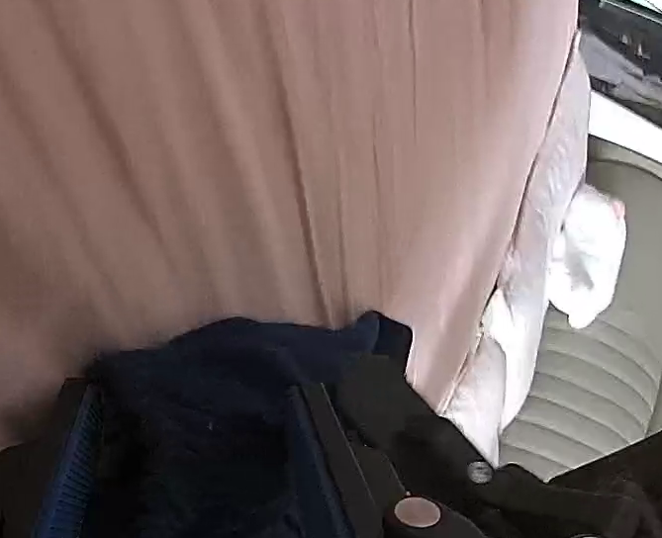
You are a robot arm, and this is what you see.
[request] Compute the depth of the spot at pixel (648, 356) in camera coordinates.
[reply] ~119.7 cm
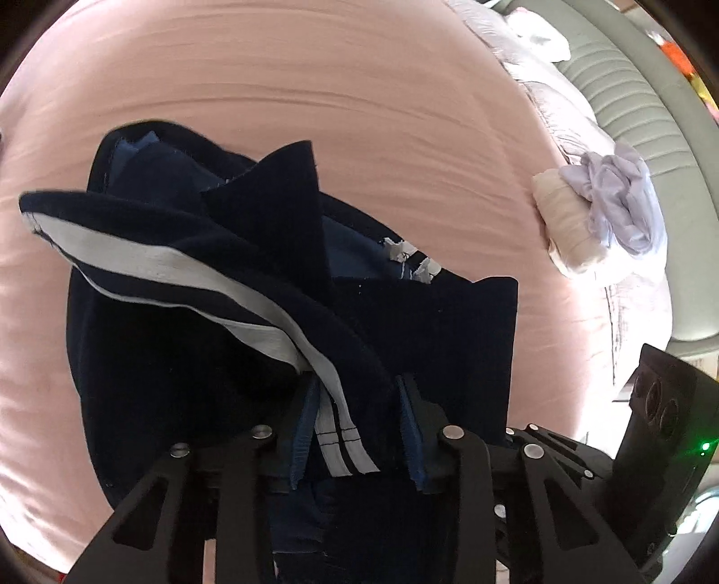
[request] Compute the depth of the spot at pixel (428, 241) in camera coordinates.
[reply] ~19.5 cm
